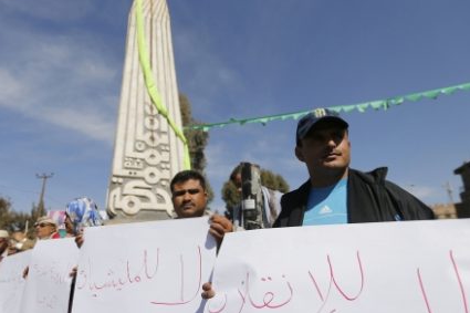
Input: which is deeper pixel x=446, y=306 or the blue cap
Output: It would be the blue cap.
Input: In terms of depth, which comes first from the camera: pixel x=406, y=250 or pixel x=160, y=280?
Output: Closer: pixel x=406, y=250
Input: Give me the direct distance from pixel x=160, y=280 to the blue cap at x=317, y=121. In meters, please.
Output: Just about 0.80m.
